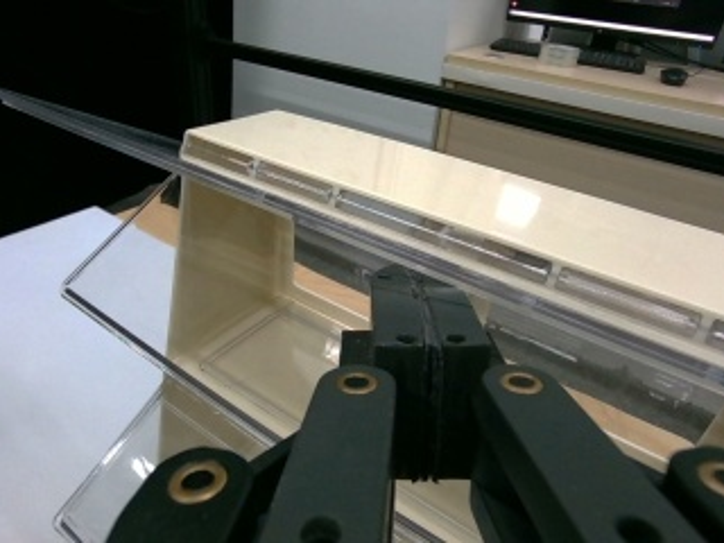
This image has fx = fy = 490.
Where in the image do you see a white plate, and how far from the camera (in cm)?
I don't see a white plate.
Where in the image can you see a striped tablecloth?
This photo doesn't show any striped tablecloth.
